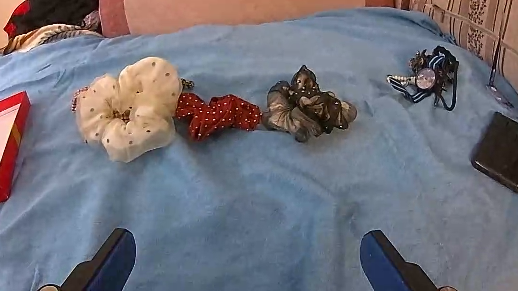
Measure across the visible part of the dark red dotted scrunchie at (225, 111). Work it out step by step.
Actual size ≈ 9.6 cm
Opposite edges: (175, 115), (260, 120)
Size in the image = √((260 − 175)² + (120 − 115)²) = 85 px
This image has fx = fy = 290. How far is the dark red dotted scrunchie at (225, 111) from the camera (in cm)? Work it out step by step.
Distance from the camera = focal length × actual size ÷ size in the image = 290 × 9.6 ÷ 85 = 32.8 cm
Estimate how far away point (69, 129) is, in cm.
37.1
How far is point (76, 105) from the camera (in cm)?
30.8
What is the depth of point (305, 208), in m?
0.246
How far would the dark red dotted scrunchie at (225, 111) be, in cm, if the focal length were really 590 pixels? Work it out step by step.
Distance from the camera = focal length × actual size ÷ size in the image = 590 × 9.6 ÷ 85 = 66.6 cm
